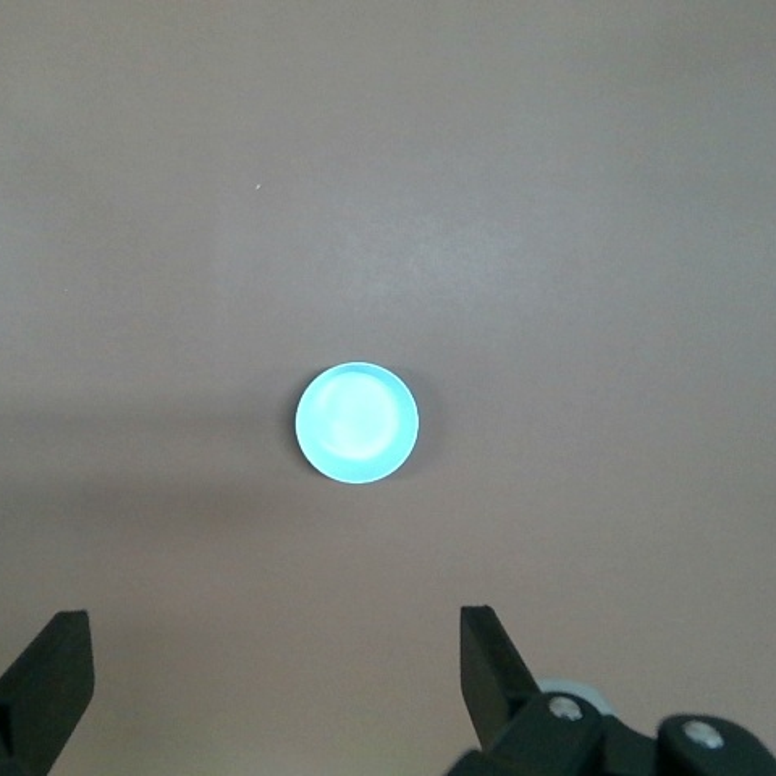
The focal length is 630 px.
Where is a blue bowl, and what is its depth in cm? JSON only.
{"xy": [358, 411], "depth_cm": 65.2}
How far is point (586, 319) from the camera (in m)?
0.65
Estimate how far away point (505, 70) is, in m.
0.62
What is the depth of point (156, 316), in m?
0.65
